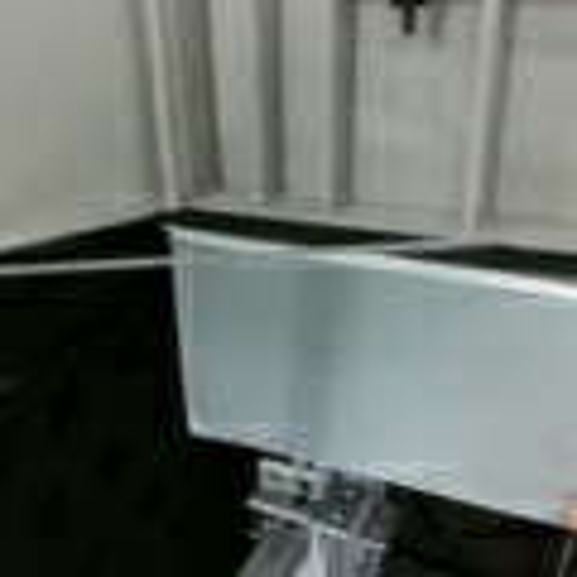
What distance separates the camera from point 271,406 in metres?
0.461

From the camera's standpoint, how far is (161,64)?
0.264 meters

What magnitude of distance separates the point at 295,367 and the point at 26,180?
0.743 ft

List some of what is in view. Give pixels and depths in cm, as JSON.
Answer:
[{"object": "grey table", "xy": [363, 348], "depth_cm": 41.8}]

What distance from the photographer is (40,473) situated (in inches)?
19.37

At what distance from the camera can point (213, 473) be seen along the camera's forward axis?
0.709 meters

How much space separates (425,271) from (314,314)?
0.075 metres

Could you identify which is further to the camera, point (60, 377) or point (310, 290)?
point (60, 377)

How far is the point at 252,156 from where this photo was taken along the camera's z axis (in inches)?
11.23

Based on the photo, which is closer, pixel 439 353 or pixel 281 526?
pixel 439 353

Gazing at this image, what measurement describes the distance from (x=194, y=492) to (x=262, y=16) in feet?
1.668

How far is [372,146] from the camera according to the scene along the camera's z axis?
27.8 centimetres

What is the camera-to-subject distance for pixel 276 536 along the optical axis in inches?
19.16

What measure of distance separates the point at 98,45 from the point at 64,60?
0.013 meters

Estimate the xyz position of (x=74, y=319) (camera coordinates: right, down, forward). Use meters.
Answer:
(-0.161, 0.006, 0.496)

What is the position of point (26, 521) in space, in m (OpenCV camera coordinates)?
(-0.189, 0.139, 0.489)

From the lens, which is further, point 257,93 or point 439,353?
point 439,353

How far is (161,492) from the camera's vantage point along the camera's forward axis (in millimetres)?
630
